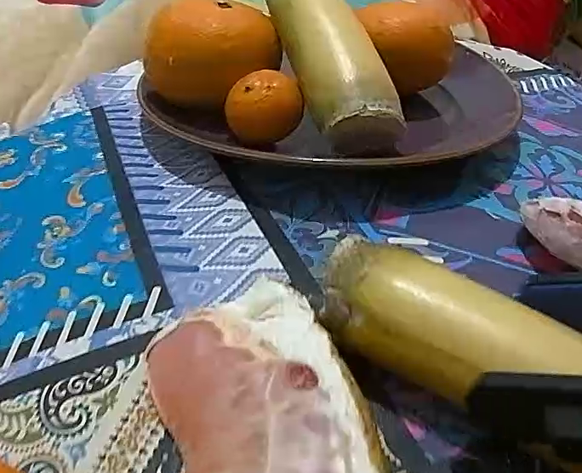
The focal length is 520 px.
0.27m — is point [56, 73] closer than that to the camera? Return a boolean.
False
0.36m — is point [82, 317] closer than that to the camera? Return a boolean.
True
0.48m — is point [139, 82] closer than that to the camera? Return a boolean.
True
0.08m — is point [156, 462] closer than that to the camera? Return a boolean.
False
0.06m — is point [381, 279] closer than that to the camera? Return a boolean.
False
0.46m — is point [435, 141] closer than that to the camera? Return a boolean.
True
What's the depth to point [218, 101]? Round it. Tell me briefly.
0.23m from the camera.
